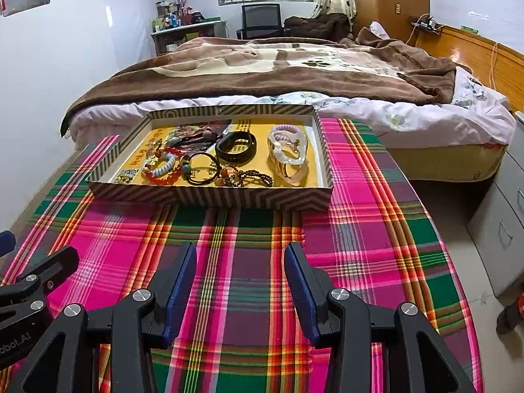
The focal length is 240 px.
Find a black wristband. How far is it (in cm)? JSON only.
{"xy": [232, 138], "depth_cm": 36.9}
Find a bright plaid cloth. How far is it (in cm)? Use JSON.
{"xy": [241, 368], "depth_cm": 14.5}
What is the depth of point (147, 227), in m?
0.267
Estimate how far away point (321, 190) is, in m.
0.237
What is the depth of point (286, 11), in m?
2.139
